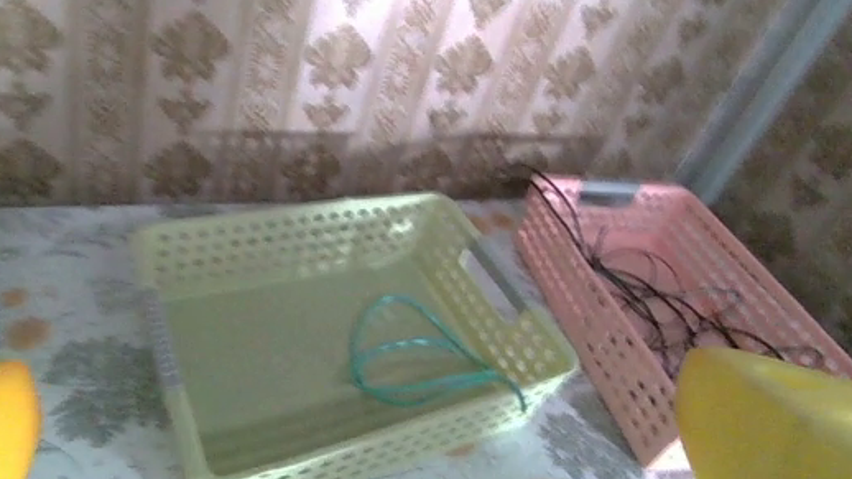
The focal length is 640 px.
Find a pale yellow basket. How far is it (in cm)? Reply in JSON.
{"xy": [259, 298], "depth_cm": 55.6}
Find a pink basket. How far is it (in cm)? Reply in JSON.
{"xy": [657, 218], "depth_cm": 74.0}
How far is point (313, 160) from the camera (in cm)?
68.9
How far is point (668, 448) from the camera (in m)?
0.484
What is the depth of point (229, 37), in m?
0.575
